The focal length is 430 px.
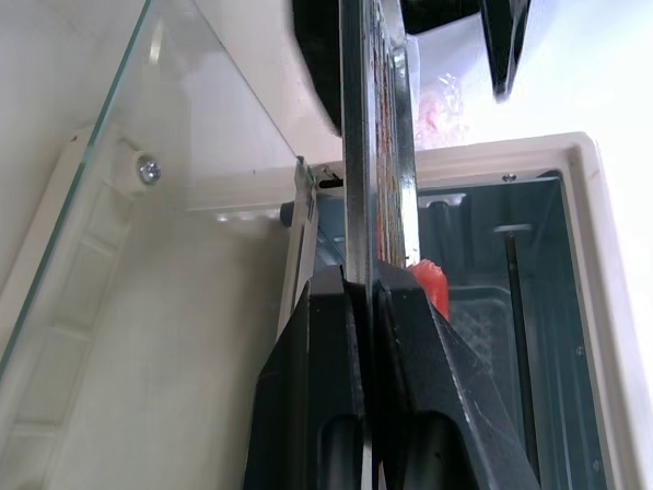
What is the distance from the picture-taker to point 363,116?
8.2 cm

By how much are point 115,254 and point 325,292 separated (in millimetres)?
135

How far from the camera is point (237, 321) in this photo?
0.870 ft

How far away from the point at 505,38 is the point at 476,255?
254 mm

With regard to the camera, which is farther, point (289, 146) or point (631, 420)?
point (289, 146)

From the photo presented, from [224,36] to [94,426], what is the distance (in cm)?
23.6

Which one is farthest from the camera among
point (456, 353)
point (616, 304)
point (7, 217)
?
point (616, 304)

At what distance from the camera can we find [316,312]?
0.228 ft

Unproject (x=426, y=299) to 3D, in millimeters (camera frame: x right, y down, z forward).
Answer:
(16, 9, 71)

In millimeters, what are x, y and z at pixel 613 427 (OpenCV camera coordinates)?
(121, 77, 180)

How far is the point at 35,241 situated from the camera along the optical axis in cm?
14.5

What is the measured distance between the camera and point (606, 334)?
0.628 feet

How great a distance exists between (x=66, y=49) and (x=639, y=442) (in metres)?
0.275

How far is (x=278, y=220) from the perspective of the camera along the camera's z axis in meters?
0.329

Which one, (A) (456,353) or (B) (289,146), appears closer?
(A) (456,353)

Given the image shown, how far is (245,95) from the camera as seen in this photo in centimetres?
30.0

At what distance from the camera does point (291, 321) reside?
0.071 metres
